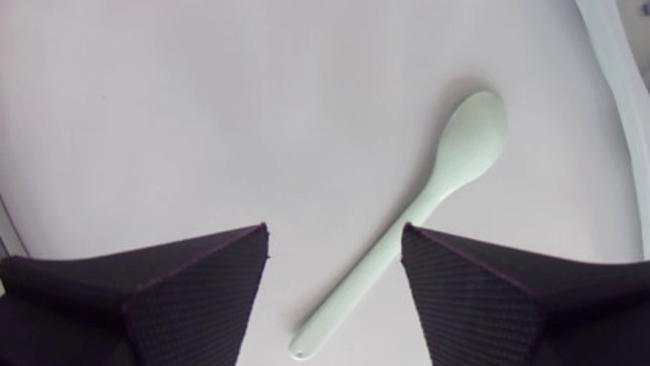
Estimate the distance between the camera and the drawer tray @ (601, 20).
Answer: 8.5 cm
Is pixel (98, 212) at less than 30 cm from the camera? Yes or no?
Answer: Yes
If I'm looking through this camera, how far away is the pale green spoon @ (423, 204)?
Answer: 13.4 cm
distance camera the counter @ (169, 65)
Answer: 12.5 cm
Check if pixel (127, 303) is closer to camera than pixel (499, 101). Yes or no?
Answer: Yes
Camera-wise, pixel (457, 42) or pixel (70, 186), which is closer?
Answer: Pixel (457, 42)
